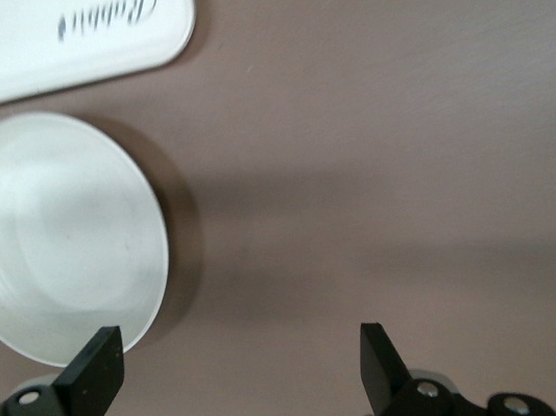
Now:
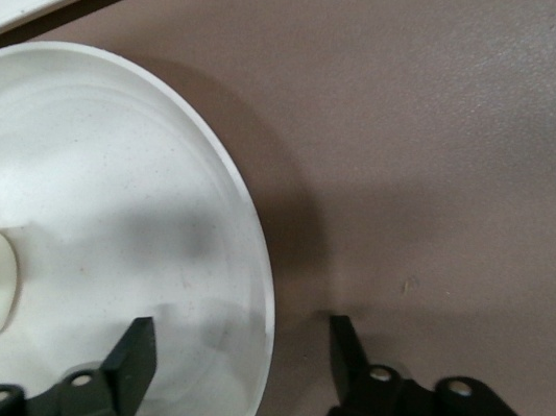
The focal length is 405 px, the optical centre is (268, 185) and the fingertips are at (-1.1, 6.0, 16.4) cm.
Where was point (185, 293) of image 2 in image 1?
[127, 253]
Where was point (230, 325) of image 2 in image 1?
[150, 270]
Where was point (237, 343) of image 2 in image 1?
[153, 279]
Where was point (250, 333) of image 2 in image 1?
[159, 274]
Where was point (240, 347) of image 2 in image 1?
[154, 281]
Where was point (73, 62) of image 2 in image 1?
[54, 123]
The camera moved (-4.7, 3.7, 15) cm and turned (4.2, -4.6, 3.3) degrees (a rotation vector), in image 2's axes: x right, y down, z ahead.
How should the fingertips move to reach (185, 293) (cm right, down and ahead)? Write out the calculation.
In image 1: (127, 253)
Lens distortion: small, but the shift is too small to rely on once the turn is undone
Depth by eye ≈ 17.3 cm
Right of the camera = (x - centre x) × depth / focal length = (185 - 268) × 17.3 / 405 = -3.5 cm
Down from the camera = (y - centre y) × depth / focal length = (293 - 185) × 17.3 / 405 = 4.6 cm
From the fingertips = (right, down, depth) - fingertips = (-3.5, 4.6, 17.3) - (-1.1, 6.0, 16.4) = (-2.4, -1.4, 0.9) cm
Between the fingers? maybe
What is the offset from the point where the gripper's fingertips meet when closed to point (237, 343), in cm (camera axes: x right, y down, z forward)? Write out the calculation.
In image 1: (153, 279)
Lens distortion: small
Without the rotation = (153, 279) rotated by (-4.2, 4.6, -3.3) degrees = (192, 314)
Parallax in x = 192 - 237 = -45 px
Pixels from centre = 192 - 268 = -76 px
Depth = (focal length × move right - pixels from centre × move ahead) / parallax = (405 × (-4.7) - (-76) × 15) / (-45) = (-1903.5 - (-1140)) / (-45) = -763.5 / (-45) = 17.0 cm
Right of the camera = (x - centre x) × depth / focal length = (237 - 268) × 17.0 / 405 = -1.3 cm
Down from the camera = (y - centre y) × depth / focal length = (343 - 185) × 17.0 / 405 = 6.6 cm
From the fingertips = (right, down, depth) - fingertips = (-1.3, 6.6, 17.0) - (-1.1, 6.0, 16.4) = (-0.2, 0.6, 0.6) cm
Between the fingers? yes
